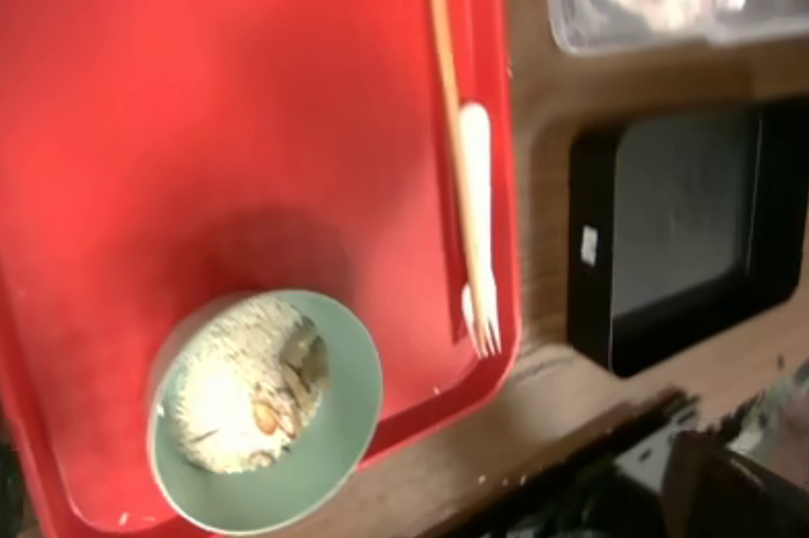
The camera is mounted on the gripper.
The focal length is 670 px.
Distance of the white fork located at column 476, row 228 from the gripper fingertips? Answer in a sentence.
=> The distance separating the white fork located at column 476, row 228 from the fingertips is 328 mm.
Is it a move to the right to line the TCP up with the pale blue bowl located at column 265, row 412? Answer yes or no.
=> No.
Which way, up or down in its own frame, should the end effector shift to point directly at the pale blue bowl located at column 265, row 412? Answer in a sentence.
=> For pointing at the pale blue bowl located at column 265, row 412, the required vertical shift in the end effector's frame is down.
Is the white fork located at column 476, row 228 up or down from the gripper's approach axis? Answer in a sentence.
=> To aim directly at the white fork located at column 476, row 228, the end effector must shift, in its own frame, down.
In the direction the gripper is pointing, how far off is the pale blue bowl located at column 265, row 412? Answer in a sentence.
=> Along the gripper's pointing direction, the pale blue bowl located at column 265, row 412 lies ahead of the fingertips by 195 mm.
